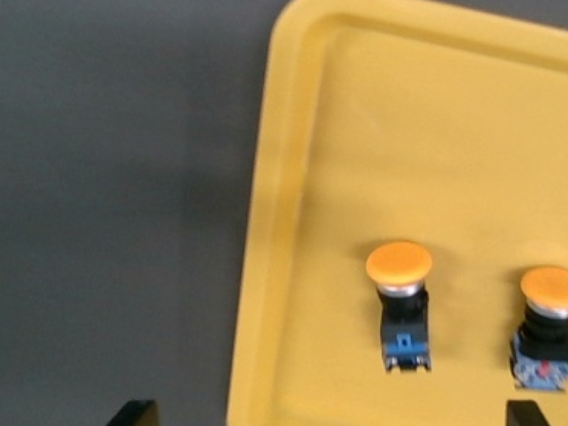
Question: The yellow button near (402, 263) width in cm?
Answer: About 3.8 cm.

Question: Give the 3D distance separating the yellow button near (402, 263) and the yellow tray near (503, 142). Give it in cm.
Answer: About 9.2 cm.

